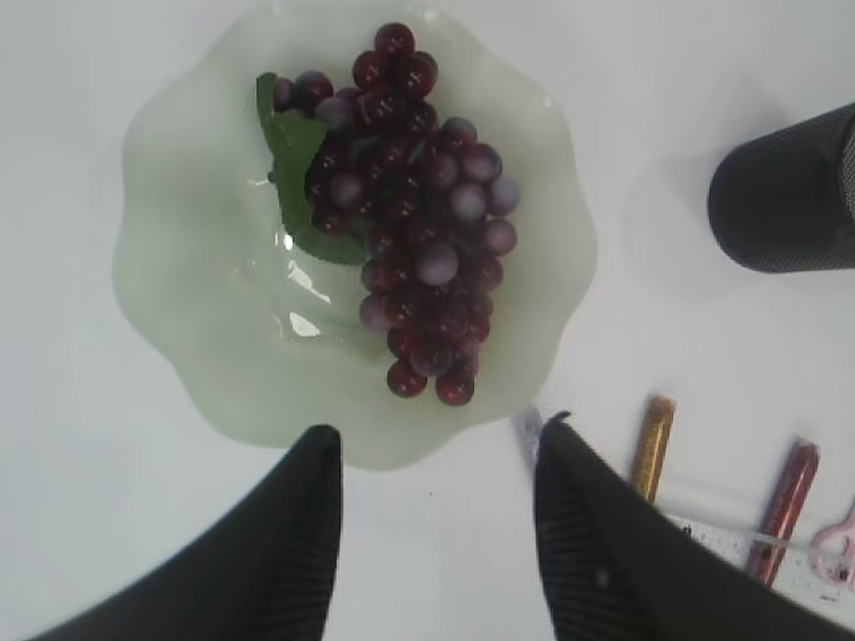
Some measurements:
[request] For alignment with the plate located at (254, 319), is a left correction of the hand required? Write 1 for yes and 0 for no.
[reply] 1
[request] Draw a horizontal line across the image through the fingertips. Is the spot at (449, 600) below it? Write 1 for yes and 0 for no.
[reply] 1
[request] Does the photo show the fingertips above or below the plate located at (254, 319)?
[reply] below
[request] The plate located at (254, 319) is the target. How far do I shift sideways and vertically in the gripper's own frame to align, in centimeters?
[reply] 9.2 cm left, 5.7 cm down
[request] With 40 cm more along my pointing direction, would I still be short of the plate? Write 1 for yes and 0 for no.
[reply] 0
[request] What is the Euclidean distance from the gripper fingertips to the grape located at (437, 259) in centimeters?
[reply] 15.9 cm
